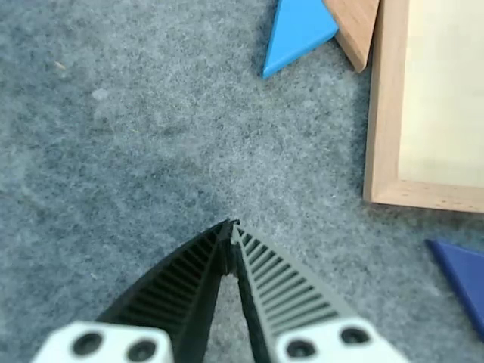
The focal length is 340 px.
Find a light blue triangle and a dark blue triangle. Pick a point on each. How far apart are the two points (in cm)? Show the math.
Light blue triangle: pixel (305, 24), depth: about 13.0 cm
Dark blue triangle: pixel (461, 264), depth: about 12.9 cm
Difference across the image: about 10.8 cm
Depth difference = 13.0 - 12.9 = 0.1 cm
Straight-line distance = sqrt(difference across the image^2 + depth difference^2) = sqrt(10.8^2 + 0.1^2) = 10.8 cm
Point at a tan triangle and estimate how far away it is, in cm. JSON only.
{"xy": [355, 15], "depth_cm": 13.1}
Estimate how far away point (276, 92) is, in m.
0.137
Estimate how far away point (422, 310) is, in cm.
13.4
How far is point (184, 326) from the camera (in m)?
0.080
